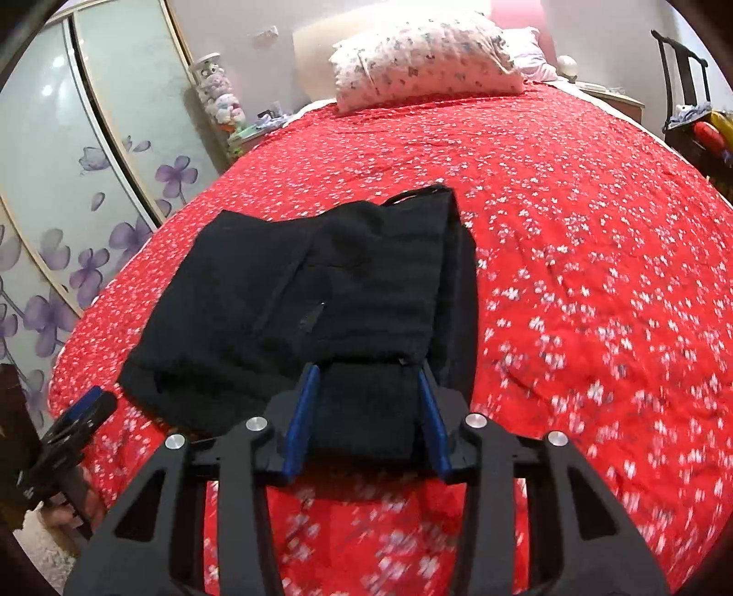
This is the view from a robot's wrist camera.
Ranking pixel column 146, row 279 and pixel column 185, row 101 by depth, the farther comes out as pixel column 185, row 101.
Along the camera's viewing axis, pixel column 194, row 397 is 15.6 cm out.
Between pixel column 491, row 87 and pixel column 386, row 91, the one closer to the camera is pixel column 491, row 87.
Of pixel column 181, row 199 and pixel column 272, row 356, the camera is closer to pixel column 272, row 356.
From pixel column 194, row 397 to pixel column 181, row 199 it is 196.6 cm.
Between pixel column 272, row 356 and pixel column 491, row 87, the distance is 102.3 cm.
